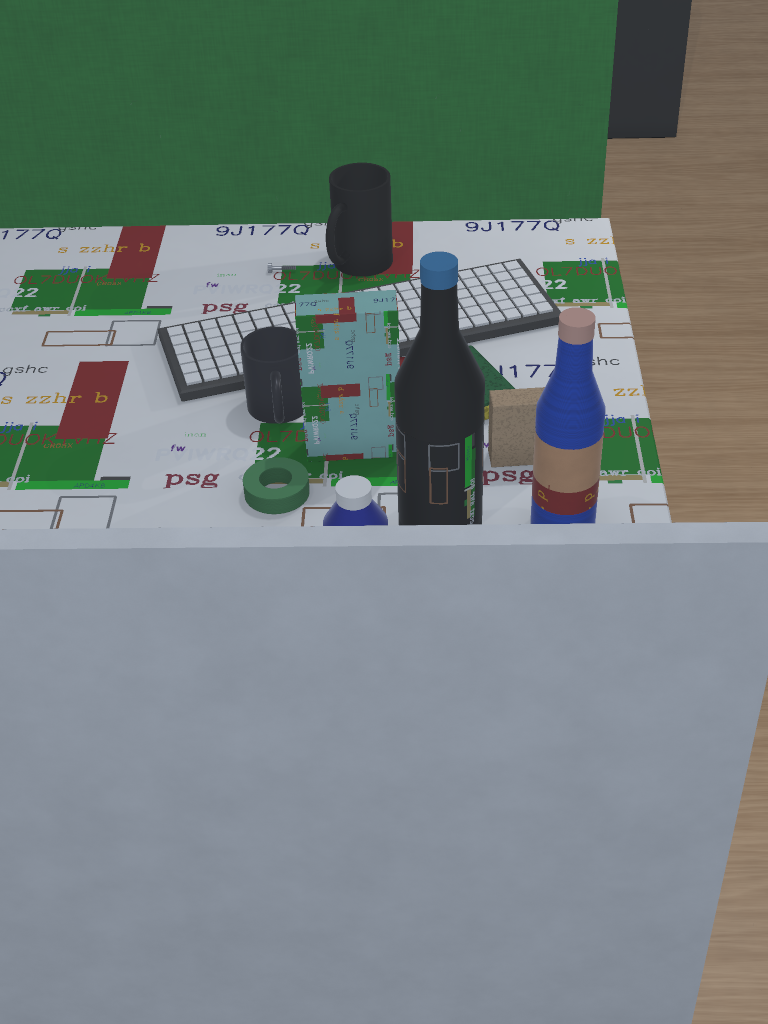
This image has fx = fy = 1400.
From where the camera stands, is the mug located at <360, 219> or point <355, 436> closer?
point <355, 436>
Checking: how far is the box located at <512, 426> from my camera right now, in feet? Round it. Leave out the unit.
4
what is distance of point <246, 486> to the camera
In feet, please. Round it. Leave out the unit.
4
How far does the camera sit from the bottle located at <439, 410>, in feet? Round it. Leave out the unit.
4
